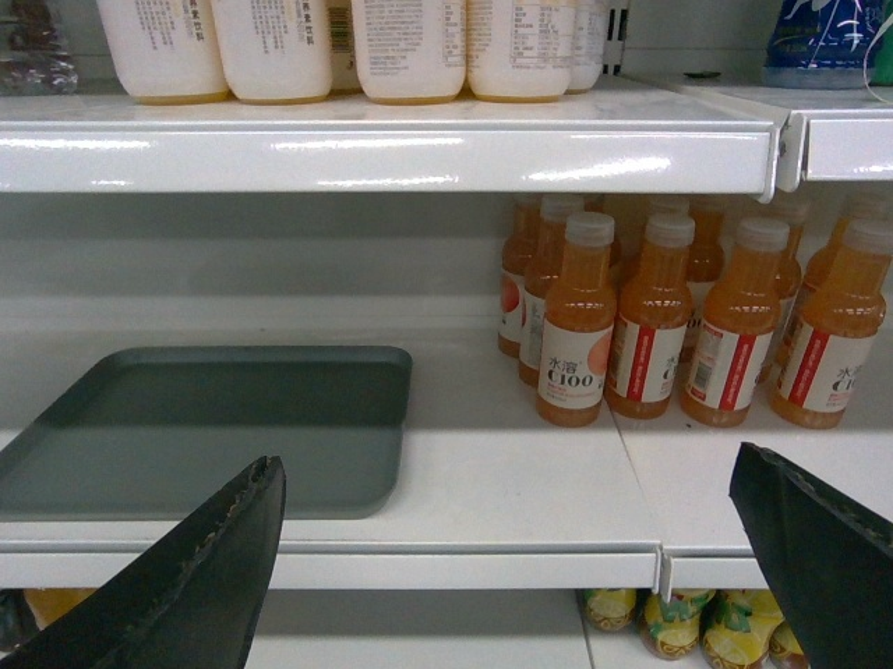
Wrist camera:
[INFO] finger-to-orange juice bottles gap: 422 millimetres
